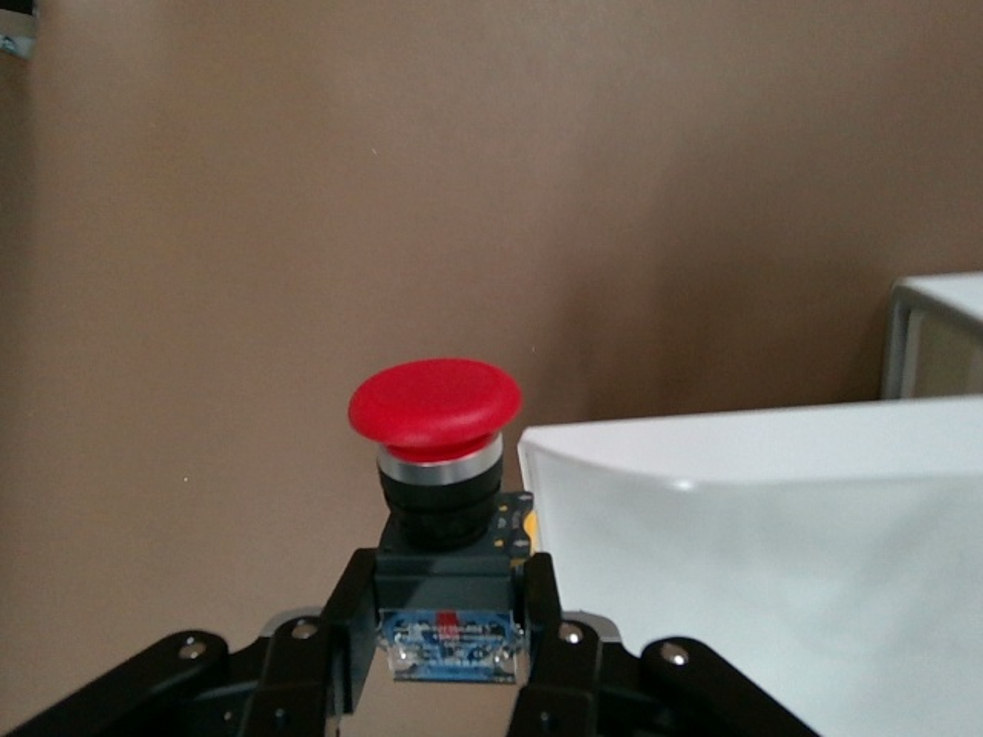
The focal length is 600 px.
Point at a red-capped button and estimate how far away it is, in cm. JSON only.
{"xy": [435, 410], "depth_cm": 12.6}
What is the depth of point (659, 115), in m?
0.35
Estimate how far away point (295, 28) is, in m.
0.36
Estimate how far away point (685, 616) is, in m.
0.29
